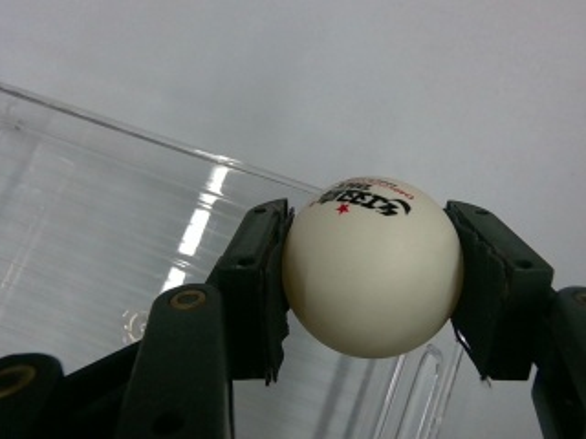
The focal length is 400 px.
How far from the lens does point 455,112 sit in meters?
0.21

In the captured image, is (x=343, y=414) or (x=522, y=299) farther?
(x=343, y=414)

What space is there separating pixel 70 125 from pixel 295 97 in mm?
126

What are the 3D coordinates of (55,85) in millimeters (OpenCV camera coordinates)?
(-133, -76, 237)

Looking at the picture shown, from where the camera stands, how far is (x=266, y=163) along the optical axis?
21.7cm

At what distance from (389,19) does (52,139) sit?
0.20 metres

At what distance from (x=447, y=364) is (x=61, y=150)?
23.6cm

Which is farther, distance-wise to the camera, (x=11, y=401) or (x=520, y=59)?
(x=520, y=59)

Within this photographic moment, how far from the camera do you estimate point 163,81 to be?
23.1cm

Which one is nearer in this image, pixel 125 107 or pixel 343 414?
pixel 343 414

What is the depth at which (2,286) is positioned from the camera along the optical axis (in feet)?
0.73

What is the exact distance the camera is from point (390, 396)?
7.62 inches

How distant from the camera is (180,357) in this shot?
5.7cm

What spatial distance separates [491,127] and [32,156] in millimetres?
253

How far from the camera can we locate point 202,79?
22.8 centimetres

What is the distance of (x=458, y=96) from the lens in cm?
21.1

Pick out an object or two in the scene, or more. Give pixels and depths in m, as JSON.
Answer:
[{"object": "white ping-pong ball", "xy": [372, 266], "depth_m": 0.067}]

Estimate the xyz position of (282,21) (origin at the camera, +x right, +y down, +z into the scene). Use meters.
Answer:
(-0.005, -0.114, 0.228)
